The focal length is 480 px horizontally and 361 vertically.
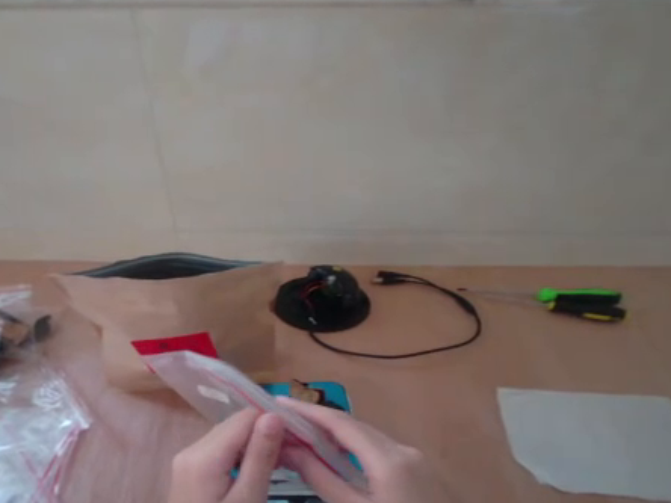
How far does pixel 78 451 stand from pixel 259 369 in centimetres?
21.4

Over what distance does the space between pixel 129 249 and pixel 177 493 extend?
1.603 ft

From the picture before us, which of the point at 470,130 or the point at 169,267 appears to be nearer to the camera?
the point at 169,267

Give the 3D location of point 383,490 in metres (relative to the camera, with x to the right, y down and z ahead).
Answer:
(0.026, 0.157, 0.223)

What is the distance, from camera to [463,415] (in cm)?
48.3

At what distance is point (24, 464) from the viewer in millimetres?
359

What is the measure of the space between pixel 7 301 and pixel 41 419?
0.601ft

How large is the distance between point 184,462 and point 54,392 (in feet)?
0.996

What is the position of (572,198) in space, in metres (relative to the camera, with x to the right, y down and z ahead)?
(0.267, -0.074, 0.653)

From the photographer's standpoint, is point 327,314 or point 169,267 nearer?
point 169,267

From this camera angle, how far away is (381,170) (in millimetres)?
602

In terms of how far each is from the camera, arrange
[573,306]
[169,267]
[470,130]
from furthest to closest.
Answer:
[573,306]
[470,130]
[169,267]

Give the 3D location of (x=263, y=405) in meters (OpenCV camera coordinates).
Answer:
(-0.037, 0.108, 0.238)

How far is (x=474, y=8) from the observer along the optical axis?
0.501 m

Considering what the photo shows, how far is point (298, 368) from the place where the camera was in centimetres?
51.6

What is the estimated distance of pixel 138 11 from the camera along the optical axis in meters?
0.455

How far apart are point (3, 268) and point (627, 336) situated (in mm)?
808

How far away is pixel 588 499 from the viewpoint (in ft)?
1.364

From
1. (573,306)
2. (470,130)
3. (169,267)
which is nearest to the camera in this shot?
(169,267)

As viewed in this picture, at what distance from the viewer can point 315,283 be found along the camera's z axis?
0.610 metres

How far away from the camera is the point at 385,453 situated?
0.767 feet

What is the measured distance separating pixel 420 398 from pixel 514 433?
95 millimetres
